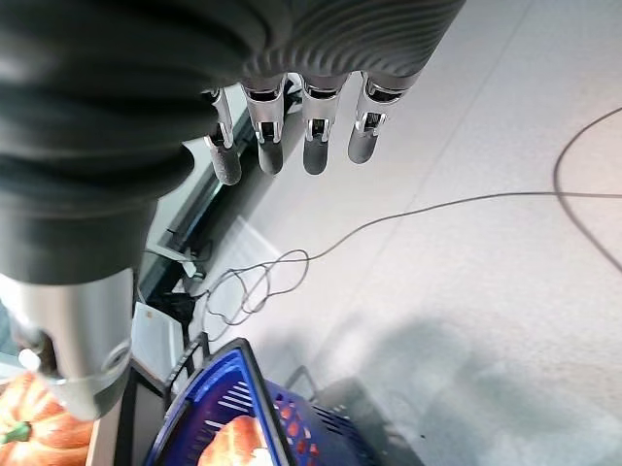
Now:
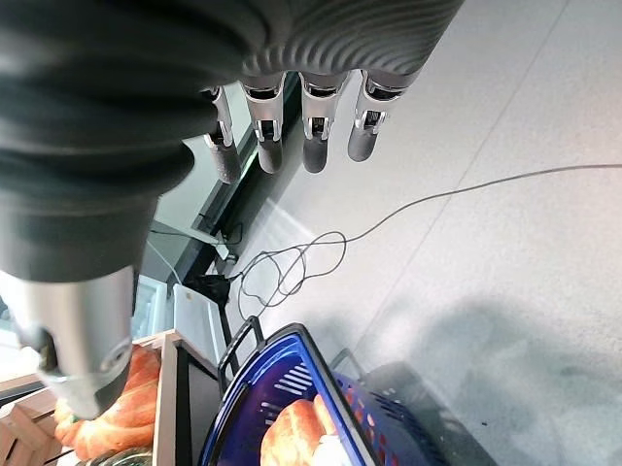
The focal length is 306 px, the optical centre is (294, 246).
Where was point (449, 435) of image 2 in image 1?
[391, 449]
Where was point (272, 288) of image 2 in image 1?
[236, 306]
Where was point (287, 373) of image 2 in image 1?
[230, 389]
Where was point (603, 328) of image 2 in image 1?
[526, 342]
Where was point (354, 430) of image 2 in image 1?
[277, 440]
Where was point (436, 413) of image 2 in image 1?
[381, 427]
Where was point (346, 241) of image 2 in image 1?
[308, 259]
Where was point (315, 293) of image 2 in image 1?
[277, 311]
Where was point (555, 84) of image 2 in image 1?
[490, 120]
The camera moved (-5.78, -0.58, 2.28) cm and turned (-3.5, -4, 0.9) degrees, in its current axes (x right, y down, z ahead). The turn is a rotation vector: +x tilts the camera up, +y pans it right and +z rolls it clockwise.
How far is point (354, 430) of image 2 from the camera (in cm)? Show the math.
Match in image 1: (277, 440)
Lens distortion: small
With the camera's turn undone = (277, 440) rotated by (3.5, 4, -0.9) degrees = (301, 415)
Parallax in x = 301 - 354 = -53 px
Pixels from centre = 301 - 294 = 7 px
Depth = (focal length * move right - pixels from centre * move ahead) / parallax = (306 * (-5.78) - 7 * 2.28) / (-53) = (-1768.68 - 15.96) / (-53) = -1784.64 / (-53) = 33.7 cm
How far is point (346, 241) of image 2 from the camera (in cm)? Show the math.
Match in image 1: (308, 259)
Lens distortion: small
With the camera's turn undone = (308, 259) rotated by (3.5, 4, -0.9) degrees = (330, 240)
Parallax in x = 330 - 346 = -16 px
Pixels from centre = 330 - 294 = 36 px
Depth = (focal length * move right - pixels from centre * move ahead) / parallax = (306 * (-5.78) - 36 * 2.28) / (-16) = (-1768.68 - 82.08) / (-16) = -1850.76 / (-16) = 115.7 cm
